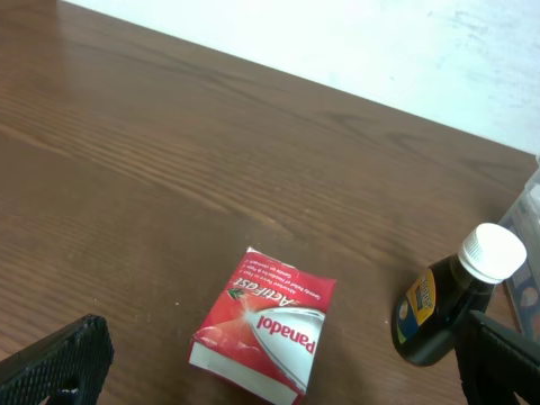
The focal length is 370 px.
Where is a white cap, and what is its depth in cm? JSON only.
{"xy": [493, 253], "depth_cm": 20.2}
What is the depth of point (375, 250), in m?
0.341
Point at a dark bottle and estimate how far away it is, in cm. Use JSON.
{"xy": [453, 288], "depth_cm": 22.1}
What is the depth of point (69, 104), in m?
0.409
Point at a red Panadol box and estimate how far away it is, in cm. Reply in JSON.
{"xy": [255, 338], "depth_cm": 21.7}
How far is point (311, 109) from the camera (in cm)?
52.4
